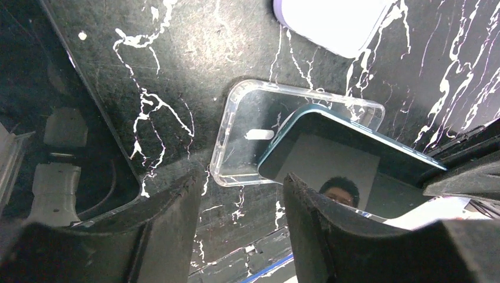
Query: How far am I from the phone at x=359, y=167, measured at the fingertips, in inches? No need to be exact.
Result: 4 in
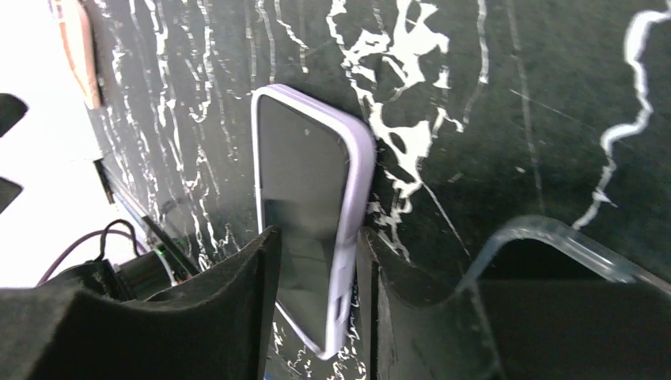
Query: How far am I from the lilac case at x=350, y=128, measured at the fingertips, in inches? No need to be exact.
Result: 2 in
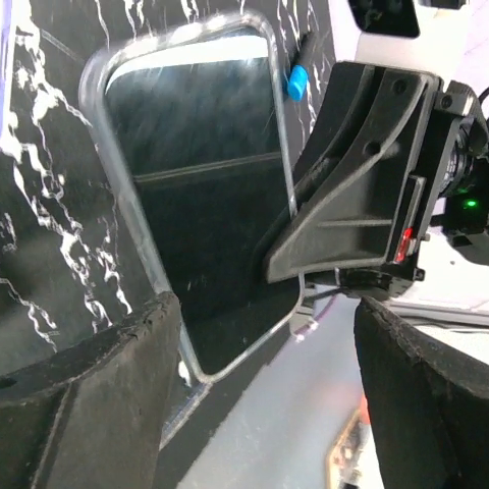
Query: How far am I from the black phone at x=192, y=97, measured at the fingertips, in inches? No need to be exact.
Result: 3 in
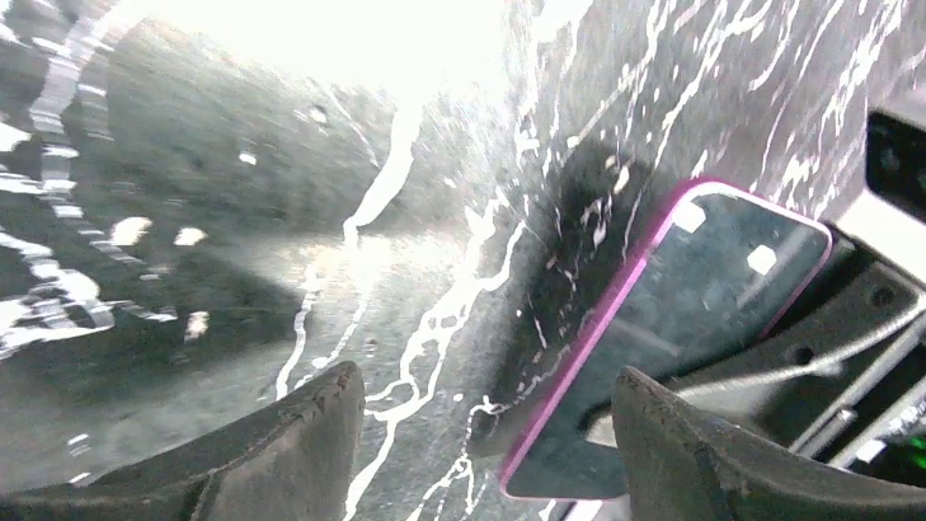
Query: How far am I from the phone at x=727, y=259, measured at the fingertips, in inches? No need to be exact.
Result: 4 in
